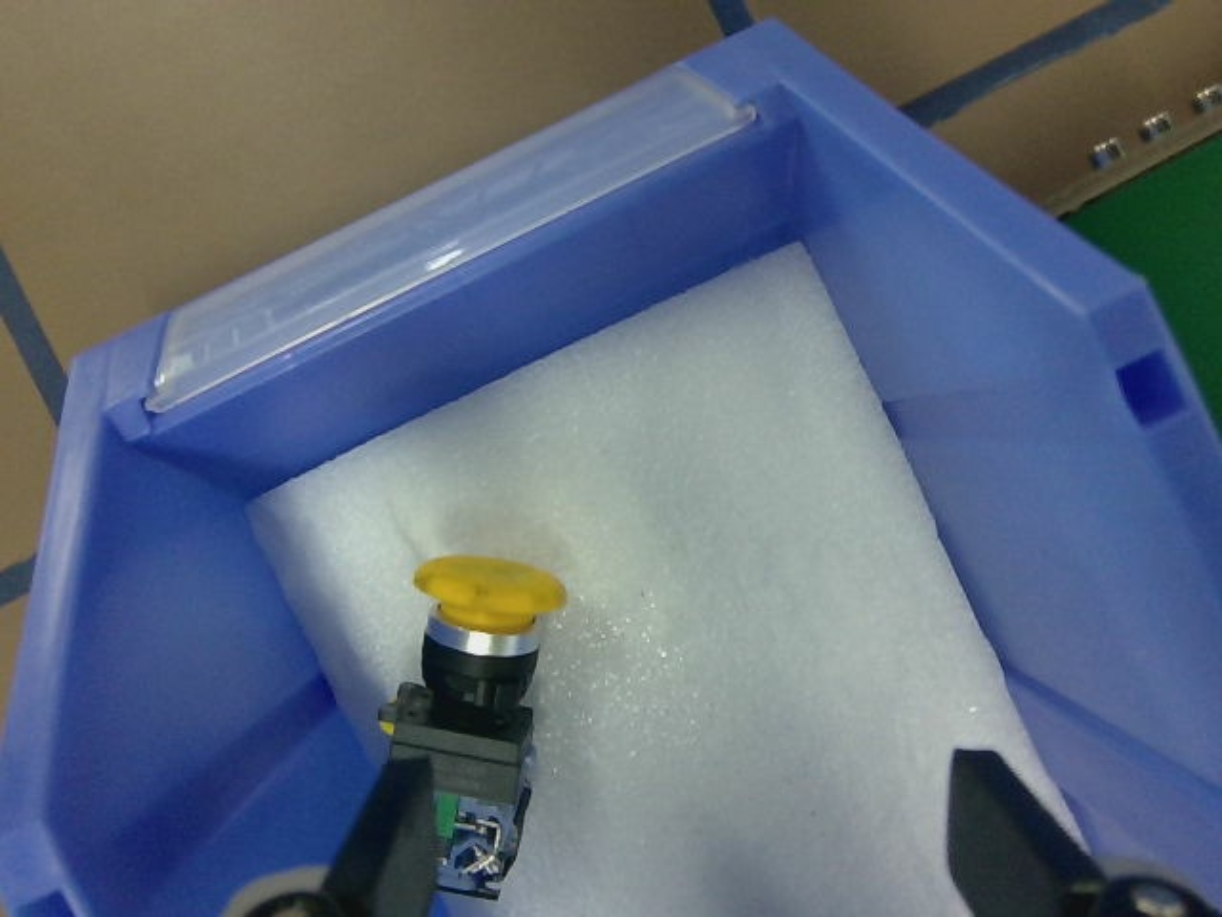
[request] Length of the yellow-capped button? No need to be exact. Tell me briefly.
[reply] around 4 cm
[request] Which one is deeper in the image, the yellow-capped button or the blue bin? Tell me briefly.
[reply] The yellow-capped button, it's more distant.
